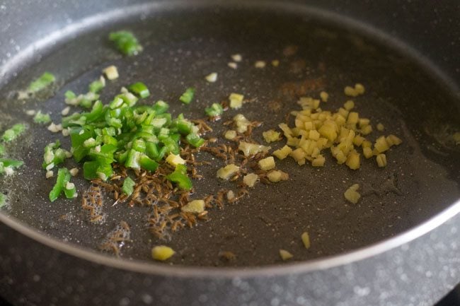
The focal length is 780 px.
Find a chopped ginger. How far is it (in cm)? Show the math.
Pixel: (252, 148)
Edge pixels: (238, 148), (269, 149)
Size in pixels = √((269 − 238)² + (149 − 148)²) = 31 px
True size ≈ 1.2 cm
Distance = focal length × true size / size in pixels = 780 × 1.2 / 31 = 30.2 cm
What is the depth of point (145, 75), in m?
0.341
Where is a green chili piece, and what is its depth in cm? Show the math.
Pixel: (59, 184)
Edge pixels: (52, 201), (66, 168)
Size in pixels = √((66 − 52)² + (201 − 168)²) = 36 px
True size ≈ 1.4 cm
Distance = focal length × true size / size in pixels = 780 × 1.4 / 36 = 30.3 cm
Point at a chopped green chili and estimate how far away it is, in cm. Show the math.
Pixel: (127, 136)
Edge pixels: (45, 150), (198, 135)
Size in pixels = √((198 − 45)² + (150 − 135)²) = 154 px
True size ≈ 5.9 cm
Distance = focal length × true size / size in pixels = 780 × 5.9 / 154 = 29.9 cm
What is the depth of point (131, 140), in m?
0.299
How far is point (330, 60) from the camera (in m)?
0.348
